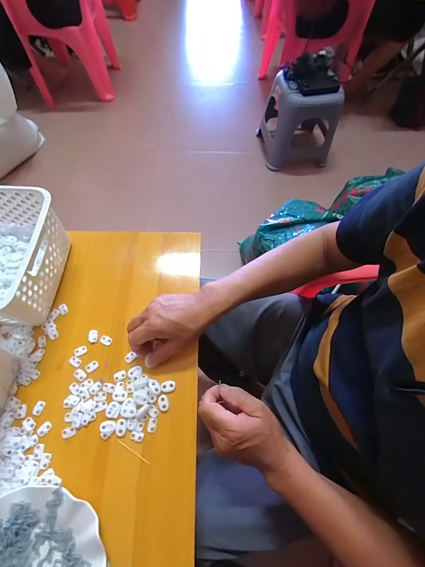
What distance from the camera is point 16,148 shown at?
4.060 ft

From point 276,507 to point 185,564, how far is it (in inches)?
5.79

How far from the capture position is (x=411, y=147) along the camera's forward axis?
147.4cm

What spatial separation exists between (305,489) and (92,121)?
1.839 metres

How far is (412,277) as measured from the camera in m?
0.254

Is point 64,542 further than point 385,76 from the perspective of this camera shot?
No

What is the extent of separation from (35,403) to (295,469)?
1.229 ft

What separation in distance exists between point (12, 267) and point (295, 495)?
20.61 inches

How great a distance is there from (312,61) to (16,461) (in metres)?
1.537

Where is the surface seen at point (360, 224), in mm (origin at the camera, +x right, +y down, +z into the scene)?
(193, -76, 343)

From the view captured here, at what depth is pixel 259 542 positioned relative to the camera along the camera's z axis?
37.7cm

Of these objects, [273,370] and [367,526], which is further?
[273,370]

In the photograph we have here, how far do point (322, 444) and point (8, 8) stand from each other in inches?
75.10

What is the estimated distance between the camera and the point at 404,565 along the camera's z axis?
0.266m

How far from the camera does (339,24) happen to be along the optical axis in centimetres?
138.0

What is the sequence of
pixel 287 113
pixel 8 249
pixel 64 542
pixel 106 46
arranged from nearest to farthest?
pixel 64 542, pixel 8 249, pixel 287 113, pixel 106 46

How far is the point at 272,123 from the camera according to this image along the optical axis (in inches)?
54.59

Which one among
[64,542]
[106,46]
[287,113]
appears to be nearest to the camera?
[64,542]

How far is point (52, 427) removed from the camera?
14.46 inches

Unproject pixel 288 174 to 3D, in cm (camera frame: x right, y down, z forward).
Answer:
(37.7, -53.2, 130.8)

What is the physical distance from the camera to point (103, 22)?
136.6 cm

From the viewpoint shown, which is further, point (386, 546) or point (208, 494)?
point (208, 494)

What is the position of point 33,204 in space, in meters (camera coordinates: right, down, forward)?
(-0.295, -0.129, 0.436)
